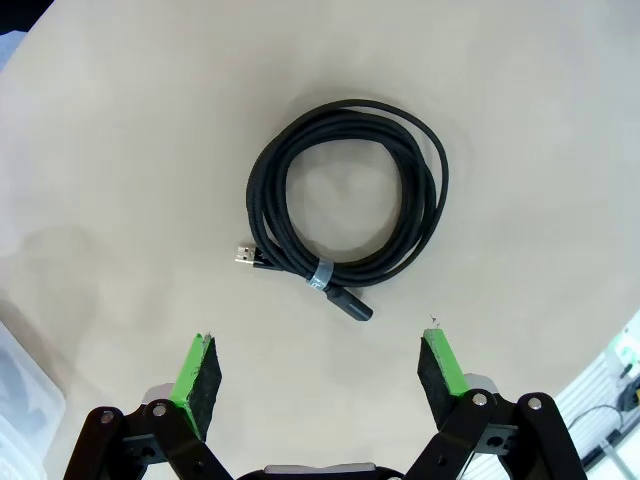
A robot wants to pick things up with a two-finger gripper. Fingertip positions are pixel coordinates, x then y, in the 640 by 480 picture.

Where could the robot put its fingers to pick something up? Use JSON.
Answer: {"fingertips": [[374, 162], [421, 104]]}

